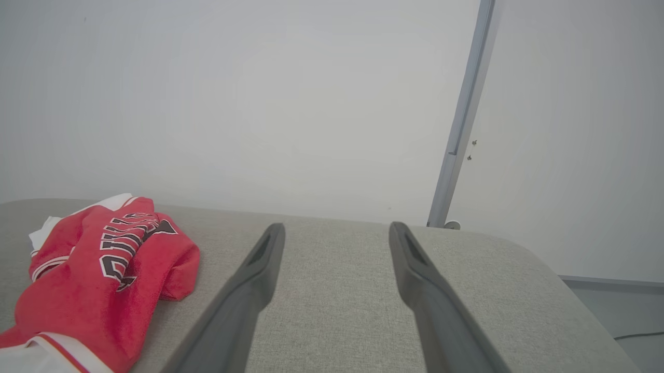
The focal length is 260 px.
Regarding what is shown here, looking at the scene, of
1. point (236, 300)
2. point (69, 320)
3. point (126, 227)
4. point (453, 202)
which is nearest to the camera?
point (236, 300)

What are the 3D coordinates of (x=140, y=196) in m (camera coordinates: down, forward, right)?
(0.025, 0.654, -0.491)

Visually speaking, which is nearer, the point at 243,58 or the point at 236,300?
the point at 236,300

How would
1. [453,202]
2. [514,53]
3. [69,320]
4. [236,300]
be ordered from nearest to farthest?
[236,300] < [69,320] < [514,53] < [453,202]

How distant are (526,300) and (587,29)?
0.558m

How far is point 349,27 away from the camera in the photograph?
0.488m

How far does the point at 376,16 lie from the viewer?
478 millimetres

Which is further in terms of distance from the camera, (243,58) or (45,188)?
(45,188)

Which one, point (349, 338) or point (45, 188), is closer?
point (349, 338)

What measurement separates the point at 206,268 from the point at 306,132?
1.149 ft

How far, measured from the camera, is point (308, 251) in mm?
377

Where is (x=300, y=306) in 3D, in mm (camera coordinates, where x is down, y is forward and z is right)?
(134, 285, -34)

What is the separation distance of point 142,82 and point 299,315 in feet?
1.923

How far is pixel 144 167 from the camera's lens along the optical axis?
62.2 centimetres

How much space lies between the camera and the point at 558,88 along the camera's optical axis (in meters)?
0.532

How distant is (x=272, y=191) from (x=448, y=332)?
60.1cm

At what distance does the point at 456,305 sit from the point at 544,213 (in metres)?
0.794

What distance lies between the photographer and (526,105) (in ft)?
1.803

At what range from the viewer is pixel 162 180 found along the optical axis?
0.633m

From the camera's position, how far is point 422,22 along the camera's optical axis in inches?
18.83

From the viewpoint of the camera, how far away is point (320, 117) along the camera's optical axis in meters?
0.560

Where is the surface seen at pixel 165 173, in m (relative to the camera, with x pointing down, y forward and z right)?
(-0.031, 0.627, -0.407)

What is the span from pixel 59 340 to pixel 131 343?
52 millimetres
